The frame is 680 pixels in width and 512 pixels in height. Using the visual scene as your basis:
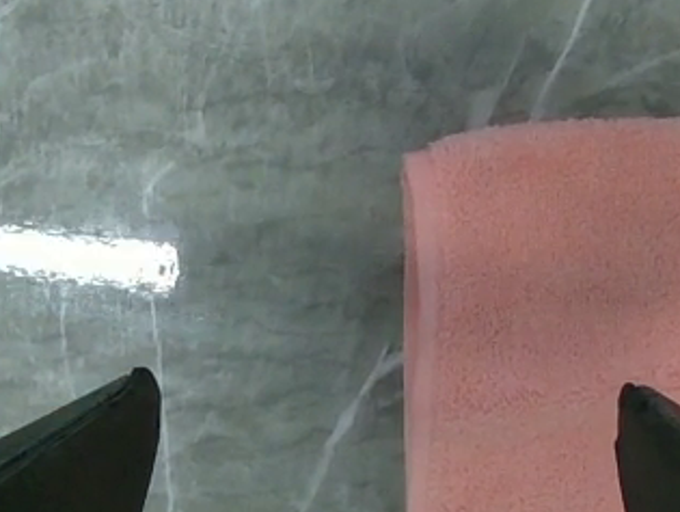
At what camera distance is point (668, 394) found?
0.732ft

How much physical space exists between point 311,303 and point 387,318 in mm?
20

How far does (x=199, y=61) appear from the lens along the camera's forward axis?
0.20 meters

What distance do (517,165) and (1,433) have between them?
151 millimetres

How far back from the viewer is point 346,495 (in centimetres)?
23.4

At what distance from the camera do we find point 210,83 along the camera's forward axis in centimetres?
20.4

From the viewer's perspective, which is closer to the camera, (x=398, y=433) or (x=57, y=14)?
(x=57, y=14)

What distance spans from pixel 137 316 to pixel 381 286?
0.06m

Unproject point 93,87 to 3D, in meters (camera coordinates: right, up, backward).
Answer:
(-0.057, 0.039, -0.204)

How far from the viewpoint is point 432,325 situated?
221 millimetres

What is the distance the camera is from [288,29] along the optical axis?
201 mm

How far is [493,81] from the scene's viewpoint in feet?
0.67

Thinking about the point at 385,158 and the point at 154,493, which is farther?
the point at 154,493

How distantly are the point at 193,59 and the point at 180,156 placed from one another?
0.076 feet

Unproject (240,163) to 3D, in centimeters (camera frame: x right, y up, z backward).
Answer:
(-2.4, 2.2, -20.9)

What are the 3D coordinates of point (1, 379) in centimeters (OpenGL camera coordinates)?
(-8.7, -3.2, -22.4)

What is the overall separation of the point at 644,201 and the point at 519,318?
4.4 cm

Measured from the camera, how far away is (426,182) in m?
0.21

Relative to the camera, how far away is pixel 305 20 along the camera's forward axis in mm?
201

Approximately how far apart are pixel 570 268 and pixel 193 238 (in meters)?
0.10
